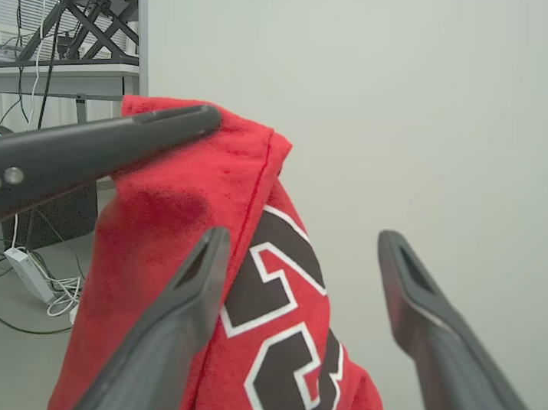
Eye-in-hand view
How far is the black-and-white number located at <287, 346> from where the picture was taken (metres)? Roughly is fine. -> Approx. 0.12 metres
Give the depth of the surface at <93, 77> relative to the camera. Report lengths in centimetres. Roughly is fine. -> Approx. 115 centimetres
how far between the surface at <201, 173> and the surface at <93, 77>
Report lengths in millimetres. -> Approx. 1197 millimetres
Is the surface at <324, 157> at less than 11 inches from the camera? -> No
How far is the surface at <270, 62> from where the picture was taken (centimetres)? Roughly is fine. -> Approx. 70 centimetres
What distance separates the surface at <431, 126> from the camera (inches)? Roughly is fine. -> Approx. 23 inches
